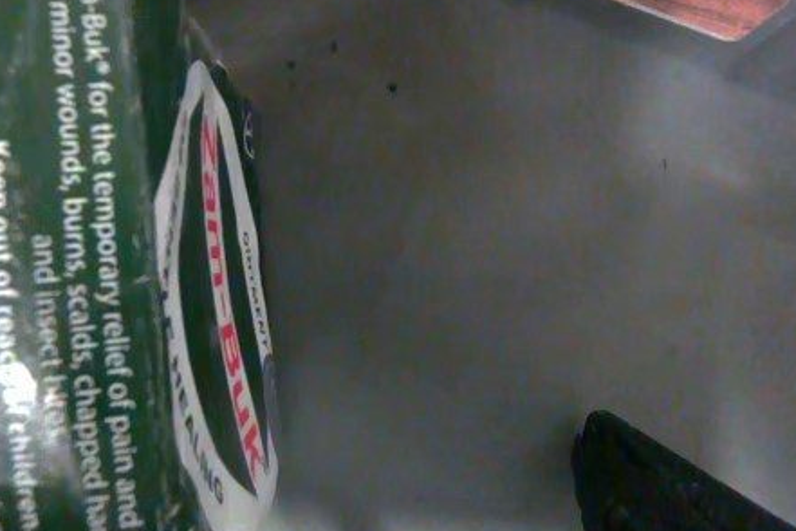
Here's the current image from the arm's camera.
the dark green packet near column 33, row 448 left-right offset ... Left: 1 in
